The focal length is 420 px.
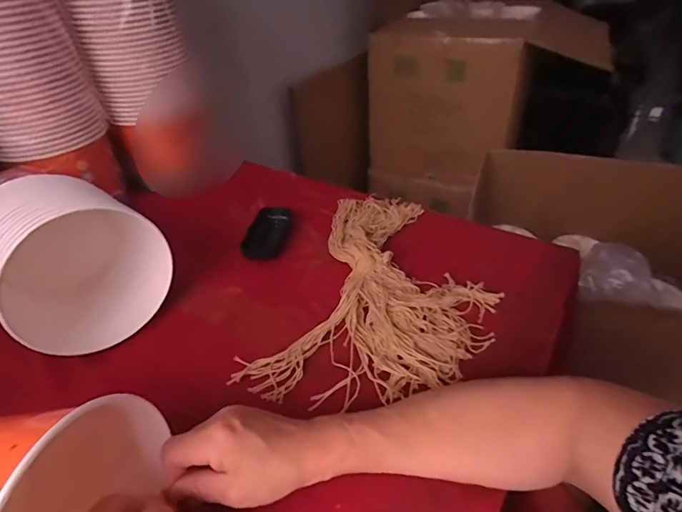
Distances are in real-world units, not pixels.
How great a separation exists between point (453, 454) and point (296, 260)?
332 millimetres

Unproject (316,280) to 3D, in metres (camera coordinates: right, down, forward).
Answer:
(-0.032, 0.032, 0.549)

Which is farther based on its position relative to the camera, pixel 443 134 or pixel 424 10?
pixel 424 10

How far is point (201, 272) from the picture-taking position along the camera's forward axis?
1.851 feet

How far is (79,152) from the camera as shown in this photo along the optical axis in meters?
0.641

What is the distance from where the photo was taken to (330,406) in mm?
405

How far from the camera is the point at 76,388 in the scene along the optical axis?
0.476 metres

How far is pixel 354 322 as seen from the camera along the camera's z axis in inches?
18.84

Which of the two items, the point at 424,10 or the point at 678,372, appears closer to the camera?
the point at 678,372

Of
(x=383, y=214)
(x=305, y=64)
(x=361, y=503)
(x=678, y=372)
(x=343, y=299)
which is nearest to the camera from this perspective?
(x=361, y=503)

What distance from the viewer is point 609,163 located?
962 millimetres

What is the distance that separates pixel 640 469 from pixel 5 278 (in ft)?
1.697

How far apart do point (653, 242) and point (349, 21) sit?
1.064 m

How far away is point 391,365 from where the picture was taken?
419 mm

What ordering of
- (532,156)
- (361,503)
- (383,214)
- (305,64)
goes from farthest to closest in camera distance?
1. (305,64)
2. (532,156)
3. (383,214)
4. (361,503)

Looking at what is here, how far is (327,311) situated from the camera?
520 mm

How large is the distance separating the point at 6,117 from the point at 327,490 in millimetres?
608

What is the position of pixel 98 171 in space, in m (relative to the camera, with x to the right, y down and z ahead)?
(-0.388, -0.134, 0.667)

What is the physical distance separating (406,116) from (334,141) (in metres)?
0.329

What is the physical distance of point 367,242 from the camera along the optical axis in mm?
551

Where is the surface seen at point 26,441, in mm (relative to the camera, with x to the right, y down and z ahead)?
(-176, 104, 233)

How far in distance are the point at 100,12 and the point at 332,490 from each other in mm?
662

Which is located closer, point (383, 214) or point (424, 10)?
point (383, 214)
